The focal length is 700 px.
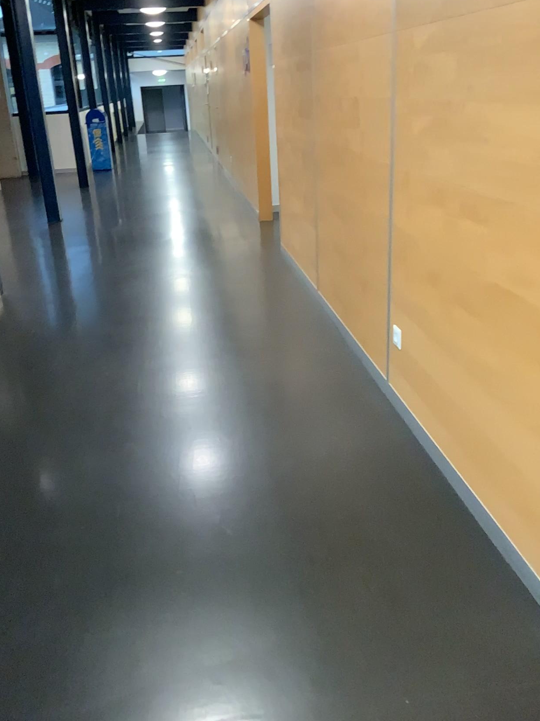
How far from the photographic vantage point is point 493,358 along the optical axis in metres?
2.10

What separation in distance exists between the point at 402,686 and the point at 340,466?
1.07 m

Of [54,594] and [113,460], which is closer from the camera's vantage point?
[54,594]

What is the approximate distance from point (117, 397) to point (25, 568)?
1284mm

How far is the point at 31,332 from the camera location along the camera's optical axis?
14.4 feet

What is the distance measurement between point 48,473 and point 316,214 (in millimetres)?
2447

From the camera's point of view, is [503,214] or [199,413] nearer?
[503,214]

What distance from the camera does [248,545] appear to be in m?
2.28

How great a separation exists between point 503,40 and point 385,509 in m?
1.50

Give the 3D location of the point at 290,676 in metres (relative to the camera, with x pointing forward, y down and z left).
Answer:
(1.77, 0.80, -0.05)

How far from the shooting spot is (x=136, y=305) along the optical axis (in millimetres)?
4774

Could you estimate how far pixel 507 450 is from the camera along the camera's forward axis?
6.79 feet

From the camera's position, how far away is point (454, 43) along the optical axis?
2.14 m

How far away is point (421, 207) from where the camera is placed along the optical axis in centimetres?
258

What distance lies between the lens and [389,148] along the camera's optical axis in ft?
9.51

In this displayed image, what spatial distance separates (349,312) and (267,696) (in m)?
2.48

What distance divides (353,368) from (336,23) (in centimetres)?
176

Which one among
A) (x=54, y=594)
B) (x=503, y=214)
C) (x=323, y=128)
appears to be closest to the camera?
(x=503, y=214)

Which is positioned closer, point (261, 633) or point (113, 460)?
point (261, 633)

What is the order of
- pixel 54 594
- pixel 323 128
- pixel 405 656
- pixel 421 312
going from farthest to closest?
1. pixel 323 128
2. pixel 421 312
3. pixel 54 594
4. pixel 405 656

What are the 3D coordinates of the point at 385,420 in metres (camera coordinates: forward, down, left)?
(3.04, 0.26, -0.51)

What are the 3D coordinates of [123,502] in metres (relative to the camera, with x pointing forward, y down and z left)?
(2.54, 0.52, 0.53)

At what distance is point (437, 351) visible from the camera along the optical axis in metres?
2.57
